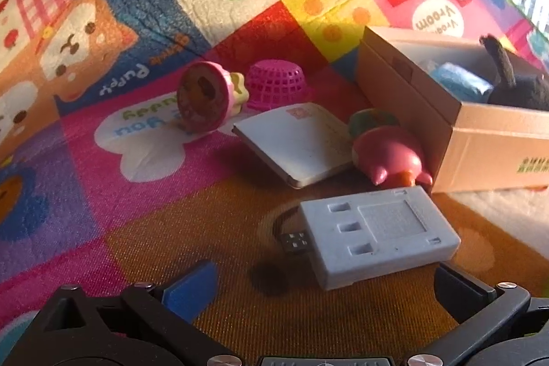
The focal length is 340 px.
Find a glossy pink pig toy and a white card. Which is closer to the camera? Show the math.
Glossy pink pig toy: pixel (389, 155), depth: about 20.2 cm
White card: pixel (298, 141), depth: about 23.0 cm
Compare the depths: 20.2 < 23.0
Answer: glossy pink pig toy
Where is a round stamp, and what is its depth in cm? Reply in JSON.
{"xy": [205, 95], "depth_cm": 24.1}
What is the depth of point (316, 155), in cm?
22.1
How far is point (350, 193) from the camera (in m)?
0.21
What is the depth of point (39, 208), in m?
0.16
